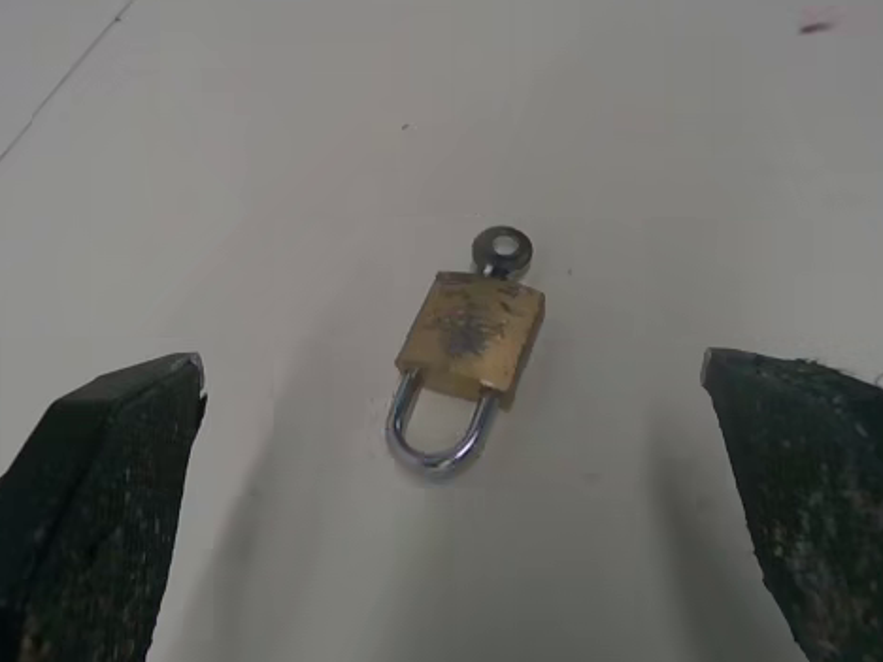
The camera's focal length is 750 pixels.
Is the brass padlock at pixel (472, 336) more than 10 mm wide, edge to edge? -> yes
